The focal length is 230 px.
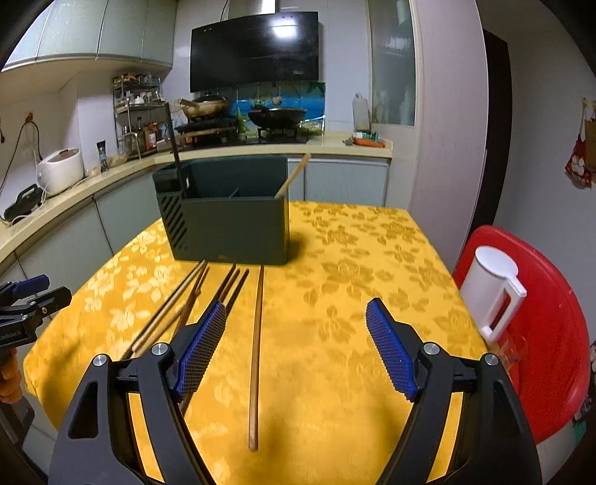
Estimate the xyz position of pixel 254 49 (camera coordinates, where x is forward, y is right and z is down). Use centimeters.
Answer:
(100.9, -25.3, -119.7)

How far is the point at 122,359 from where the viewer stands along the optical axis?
18.8 cm

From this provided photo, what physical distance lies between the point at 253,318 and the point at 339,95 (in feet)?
4.84

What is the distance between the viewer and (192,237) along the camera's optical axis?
0.35 meters

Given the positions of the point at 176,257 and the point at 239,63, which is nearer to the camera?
the point at 176,257

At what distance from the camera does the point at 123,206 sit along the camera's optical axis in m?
0.82

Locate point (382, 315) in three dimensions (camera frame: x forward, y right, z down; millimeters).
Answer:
(97, 40, 33)

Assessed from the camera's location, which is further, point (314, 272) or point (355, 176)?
point (355, 176)

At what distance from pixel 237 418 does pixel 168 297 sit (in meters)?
0.20

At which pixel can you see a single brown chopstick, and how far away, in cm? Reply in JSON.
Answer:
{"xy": [257, 354], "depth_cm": 22.2}

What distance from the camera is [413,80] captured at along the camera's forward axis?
574 mm

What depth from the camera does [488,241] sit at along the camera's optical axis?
0.50 m

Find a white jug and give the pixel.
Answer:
[492, 295]

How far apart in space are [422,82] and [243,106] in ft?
3.89

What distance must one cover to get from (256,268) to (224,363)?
17.2 cm

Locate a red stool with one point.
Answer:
(551, 336)

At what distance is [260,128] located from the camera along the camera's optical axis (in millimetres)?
1165

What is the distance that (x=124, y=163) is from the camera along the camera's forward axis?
1031 mm

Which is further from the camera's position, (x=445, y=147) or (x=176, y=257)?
(x=445, y=147)

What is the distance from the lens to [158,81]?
1128 mm
